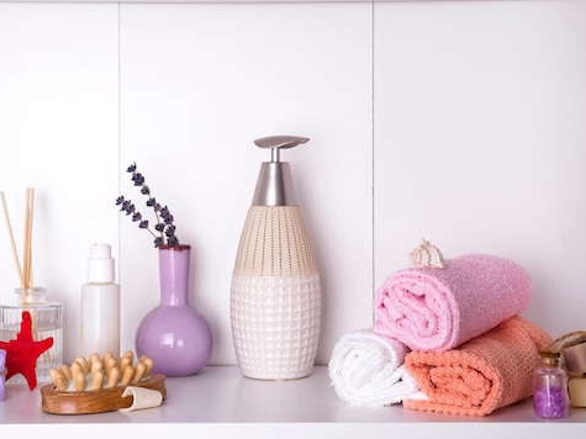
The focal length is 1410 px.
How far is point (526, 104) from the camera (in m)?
1.39
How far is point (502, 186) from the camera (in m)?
1.39
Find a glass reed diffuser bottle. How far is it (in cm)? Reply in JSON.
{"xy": [31, 303], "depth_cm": 131.5}
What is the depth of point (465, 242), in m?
1.39
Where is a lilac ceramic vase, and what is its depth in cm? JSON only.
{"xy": [174, 321], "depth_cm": 130.1}
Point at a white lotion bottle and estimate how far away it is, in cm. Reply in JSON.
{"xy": [100, 306], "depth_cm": 126.3}
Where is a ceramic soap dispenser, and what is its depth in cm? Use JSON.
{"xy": [275, 279], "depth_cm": 127.2}
